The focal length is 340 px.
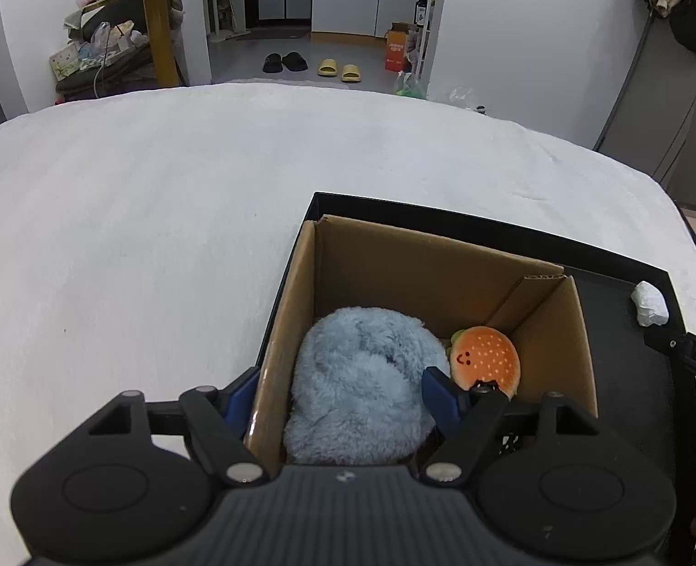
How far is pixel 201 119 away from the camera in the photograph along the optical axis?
0.44 metres

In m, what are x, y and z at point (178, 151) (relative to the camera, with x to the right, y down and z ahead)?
(-0.224, -0.175, 0.390)

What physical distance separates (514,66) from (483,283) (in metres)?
1.44

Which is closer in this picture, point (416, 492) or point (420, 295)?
point (416, 492)

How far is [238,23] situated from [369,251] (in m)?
3.25

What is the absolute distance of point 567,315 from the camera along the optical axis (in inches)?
6.33

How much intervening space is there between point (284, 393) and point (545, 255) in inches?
10.84

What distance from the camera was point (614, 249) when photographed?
0.34 metres

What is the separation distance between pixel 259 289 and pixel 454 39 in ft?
4.50

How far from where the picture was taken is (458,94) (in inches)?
47.13

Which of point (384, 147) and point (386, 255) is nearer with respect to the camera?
point (386, 255)

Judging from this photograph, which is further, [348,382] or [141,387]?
[141,387]

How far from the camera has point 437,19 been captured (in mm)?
1050

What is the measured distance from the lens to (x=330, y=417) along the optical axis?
144mm

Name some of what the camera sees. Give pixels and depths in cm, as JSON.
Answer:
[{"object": "cardboard box", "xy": [420, 271], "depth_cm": 18.7}, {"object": "fluffy blue plush", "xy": [361, 389], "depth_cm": 14.7}, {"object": "black tray", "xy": [484, 225], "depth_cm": 28.3}, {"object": "orange burger plush", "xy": [484, 357], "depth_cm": 19.6}, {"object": "orange carton", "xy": [395, 53], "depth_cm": 164.6}]

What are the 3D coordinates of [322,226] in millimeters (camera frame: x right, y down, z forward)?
(-13, -29, 172)

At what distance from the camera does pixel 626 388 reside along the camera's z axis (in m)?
0.22

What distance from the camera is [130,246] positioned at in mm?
291
